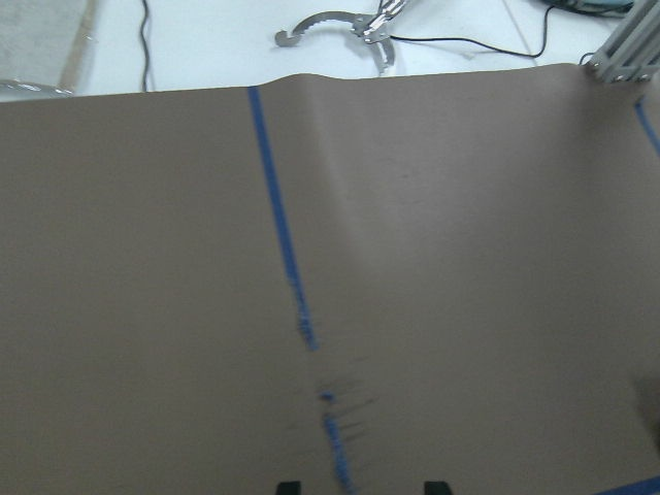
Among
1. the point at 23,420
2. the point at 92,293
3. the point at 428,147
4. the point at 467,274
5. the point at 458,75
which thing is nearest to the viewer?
the point at 23,420

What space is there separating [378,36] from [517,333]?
16.86 inches

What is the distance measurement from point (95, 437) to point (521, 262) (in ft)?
1.166

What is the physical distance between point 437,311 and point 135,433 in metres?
0.239

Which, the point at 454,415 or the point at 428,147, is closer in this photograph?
the point at 454,415

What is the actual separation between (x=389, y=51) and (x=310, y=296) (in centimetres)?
39.1

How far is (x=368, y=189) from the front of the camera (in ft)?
1.403

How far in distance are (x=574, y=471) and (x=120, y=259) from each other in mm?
375

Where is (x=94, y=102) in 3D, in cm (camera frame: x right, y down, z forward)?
(-21.3, -13.3, 43.2)

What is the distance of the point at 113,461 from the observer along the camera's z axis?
0.316 meters

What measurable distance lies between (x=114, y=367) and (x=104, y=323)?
3.5cm

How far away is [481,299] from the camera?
0.396 m

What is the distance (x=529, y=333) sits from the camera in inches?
15.28

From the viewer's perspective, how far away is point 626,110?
19.94 inches

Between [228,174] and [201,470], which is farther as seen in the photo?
[228,174]

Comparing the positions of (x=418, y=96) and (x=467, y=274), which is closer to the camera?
(x=467, y=274)

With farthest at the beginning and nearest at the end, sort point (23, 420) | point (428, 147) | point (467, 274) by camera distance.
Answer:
point (428, 147) → point (467, 274) → point (23, 420)

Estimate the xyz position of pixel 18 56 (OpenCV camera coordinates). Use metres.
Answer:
(-0.357, -0.222, 0.545)

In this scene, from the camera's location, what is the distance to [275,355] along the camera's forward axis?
0.358m

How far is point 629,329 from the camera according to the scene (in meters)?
0.400

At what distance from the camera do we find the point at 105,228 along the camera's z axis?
38.3 centimetres

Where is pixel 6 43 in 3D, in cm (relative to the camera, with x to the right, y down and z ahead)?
(-37.3, -23.8, 54.9)

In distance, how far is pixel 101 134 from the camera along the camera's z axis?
16.46 inches
